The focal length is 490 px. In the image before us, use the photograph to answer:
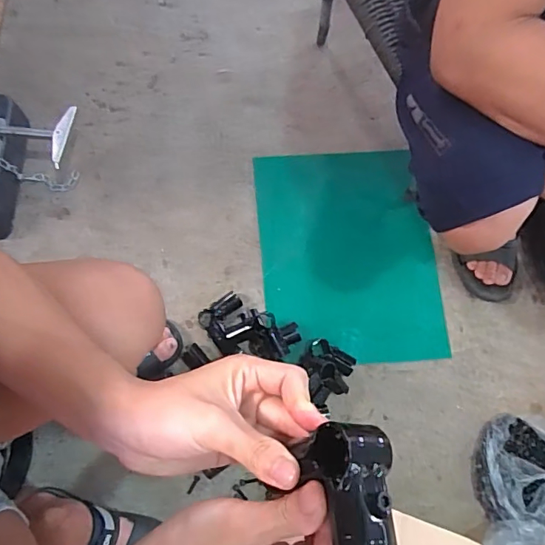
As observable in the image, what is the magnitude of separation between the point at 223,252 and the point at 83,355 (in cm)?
56.7

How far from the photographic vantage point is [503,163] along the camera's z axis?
518mm

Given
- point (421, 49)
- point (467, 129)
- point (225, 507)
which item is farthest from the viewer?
point (421, 49)

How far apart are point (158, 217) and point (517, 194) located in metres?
0.60

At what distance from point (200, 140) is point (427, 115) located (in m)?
0.49

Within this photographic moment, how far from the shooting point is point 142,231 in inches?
34.91

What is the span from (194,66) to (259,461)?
0.89 metres

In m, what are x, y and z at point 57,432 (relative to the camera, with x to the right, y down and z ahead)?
(-0.355, 0.264, 0.774)

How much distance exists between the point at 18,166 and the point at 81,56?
0.894 ft

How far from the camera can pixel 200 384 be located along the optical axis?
31.2 centimetres

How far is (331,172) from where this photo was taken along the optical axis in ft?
3.08

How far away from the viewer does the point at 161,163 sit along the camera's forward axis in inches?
36.61

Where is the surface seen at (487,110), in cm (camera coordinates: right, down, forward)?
(22.0, -16.6, 52.6)

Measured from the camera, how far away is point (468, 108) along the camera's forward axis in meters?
0.55

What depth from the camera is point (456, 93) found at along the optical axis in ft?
1.79

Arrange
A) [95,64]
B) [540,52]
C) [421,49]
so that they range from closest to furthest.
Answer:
[540,52] → [421,49] → [95,64]

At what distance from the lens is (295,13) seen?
1.05 meters

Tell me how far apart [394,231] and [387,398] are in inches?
11.95

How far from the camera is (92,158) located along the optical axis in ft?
2.98

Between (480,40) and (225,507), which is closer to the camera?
(225,507)

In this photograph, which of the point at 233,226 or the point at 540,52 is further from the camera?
the point at 233,226

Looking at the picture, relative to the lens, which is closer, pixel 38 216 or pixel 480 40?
pixel 480 40

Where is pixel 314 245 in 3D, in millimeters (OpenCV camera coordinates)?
(75, -49, 900)
